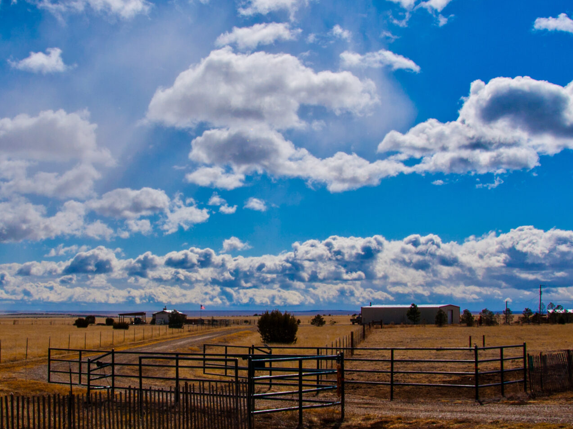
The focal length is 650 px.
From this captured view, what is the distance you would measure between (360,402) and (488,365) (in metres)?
13.3

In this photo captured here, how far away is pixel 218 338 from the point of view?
60.9 metres

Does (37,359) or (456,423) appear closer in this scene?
(456,423)

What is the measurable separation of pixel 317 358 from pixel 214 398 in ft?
9.93

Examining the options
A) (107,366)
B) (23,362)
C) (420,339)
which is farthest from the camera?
(420,339)

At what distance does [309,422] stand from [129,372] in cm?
1550

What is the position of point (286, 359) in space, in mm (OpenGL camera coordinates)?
(-66, -3447, -15837)

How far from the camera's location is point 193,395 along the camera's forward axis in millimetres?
15356

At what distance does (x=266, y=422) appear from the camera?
1692 centimetres

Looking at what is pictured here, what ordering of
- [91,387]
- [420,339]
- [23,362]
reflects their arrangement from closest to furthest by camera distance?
1. [91,387]
2. [23,362]
3. [420,339]

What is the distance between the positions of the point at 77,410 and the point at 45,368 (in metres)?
20.2

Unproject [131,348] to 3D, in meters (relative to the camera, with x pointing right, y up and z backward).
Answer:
(-11.02, -9.48, -45.80)

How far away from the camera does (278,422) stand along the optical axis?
1699 centimetres

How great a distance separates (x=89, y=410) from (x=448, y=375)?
14.8 metres

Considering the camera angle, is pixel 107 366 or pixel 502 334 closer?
pixel 107 366

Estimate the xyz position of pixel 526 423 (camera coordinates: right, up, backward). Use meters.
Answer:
(5.43, -4.79, -16.08)

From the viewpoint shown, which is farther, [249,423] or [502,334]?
[502,334]

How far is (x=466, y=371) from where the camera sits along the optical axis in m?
28.3

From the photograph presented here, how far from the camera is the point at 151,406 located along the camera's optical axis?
14104mm

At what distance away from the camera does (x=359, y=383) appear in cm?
2212

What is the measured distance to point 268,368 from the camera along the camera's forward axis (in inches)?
609

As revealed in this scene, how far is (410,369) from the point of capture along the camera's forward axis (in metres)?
30.5

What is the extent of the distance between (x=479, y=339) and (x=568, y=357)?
35.2 meters
